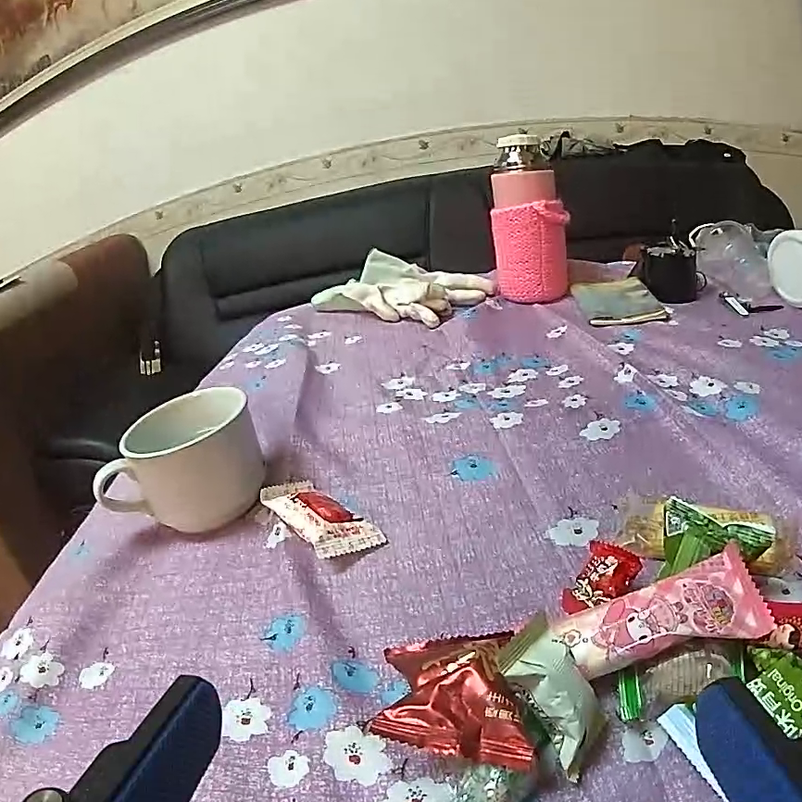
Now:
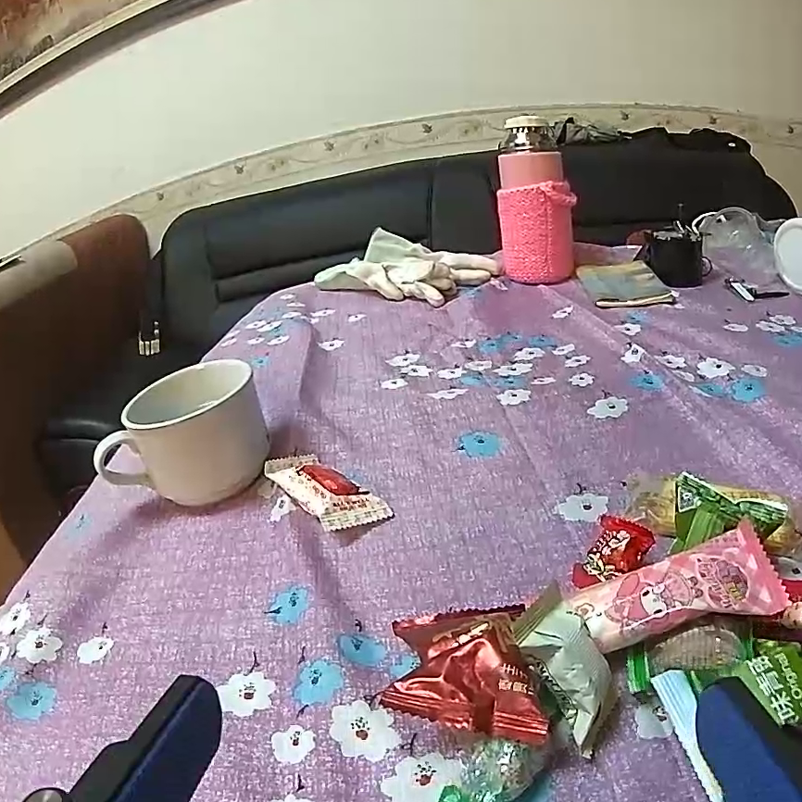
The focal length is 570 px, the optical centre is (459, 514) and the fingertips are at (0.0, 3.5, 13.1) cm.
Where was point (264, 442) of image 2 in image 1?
[260, 468]
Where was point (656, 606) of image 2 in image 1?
[641, 632]
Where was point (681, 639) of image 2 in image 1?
[672, 664]
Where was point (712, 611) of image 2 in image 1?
[698, 636]
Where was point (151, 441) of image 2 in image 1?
[148, 469]
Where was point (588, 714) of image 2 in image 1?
[574, 740]
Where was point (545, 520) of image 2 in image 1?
[536, 544]
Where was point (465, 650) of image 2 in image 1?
[452, 678]
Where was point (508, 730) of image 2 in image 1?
[495, 756]
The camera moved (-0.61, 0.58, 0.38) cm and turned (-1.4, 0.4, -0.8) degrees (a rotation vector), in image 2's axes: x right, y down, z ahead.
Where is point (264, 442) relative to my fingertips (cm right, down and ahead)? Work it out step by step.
Match in image 1: (260, 468)
Lens distortion: small
Without the rotation = (260, 468) rotated by (1.4, -0.4, 0.8) degrees = (256, 451)
Parallax in y = 451 - 442 = 9 px, too small to triangulate
Estimated depth ≈ 33.2 cm
Right of the camera ≈ -11.9 cm
Down from the camera ≈ -4.4 cm
From the fingertips = (right, down, depth) - fingertips = (-11.9, -4.4, 33.2) - (0.0, 3.5, 13.1) = (-11.9, -7.9, 20.1) cm
Would closing now pinch that exact spot? no
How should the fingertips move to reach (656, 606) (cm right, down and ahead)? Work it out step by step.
Match in image 1: (641, 632)
Lens distortion: small
Without the rotation = (641, 632) rotated by (1.4, -0.4, 0.8) degrees = (634, 620)
Parallax in x = 634 - 656 = -22 px
Pixels from centre = 634 - 459 = 175 px
Depth = (focal length · move right - pixels from centre · move ahead) / parallax = (570 · (-0.61) - 175 · 0.38) / (-22) = (-347.7 - 66.5) / (-22) = -414.2 / (-22) = 18.8 cm
Right of the camera ≈ 6.8 cm
Down from the camera ≈ 3.2 cm
From the fingertips = (right, down, depth) - fingertips = (6.8, 3.2, 18.8) - (0.0, 3.5, 13.1) = (6.8, -0.3, 5.7) cm
Would closing now pinch that exact spot? no
